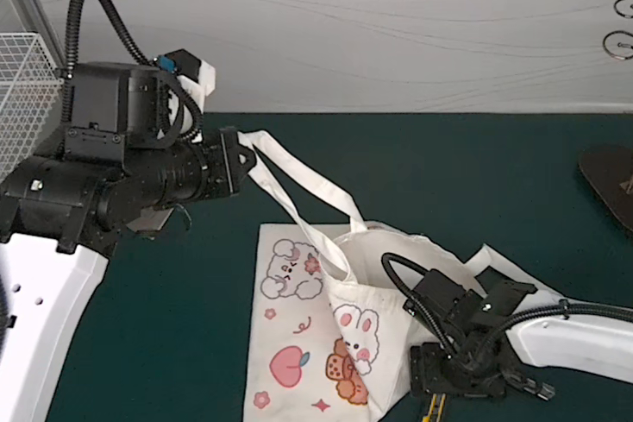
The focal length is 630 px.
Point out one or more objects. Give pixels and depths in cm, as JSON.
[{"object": "copper jewelry stand black base", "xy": [611, 174], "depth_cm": 111.1}]
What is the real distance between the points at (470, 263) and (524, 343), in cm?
32.1
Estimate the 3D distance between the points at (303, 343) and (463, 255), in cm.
26.7
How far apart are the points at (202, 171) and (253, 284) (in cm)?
44.6
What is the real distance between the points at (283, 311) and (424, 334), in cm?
30.8
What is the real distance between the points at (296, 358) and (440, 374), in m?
0.236
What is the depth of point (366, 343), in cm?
82.6
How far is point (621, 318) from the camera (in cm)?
55.7
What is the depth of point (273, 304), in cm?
97.5
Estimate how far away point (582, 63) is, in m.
1.188
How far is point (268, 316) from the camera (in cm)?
95.8
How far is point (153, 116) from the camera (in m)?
0.527
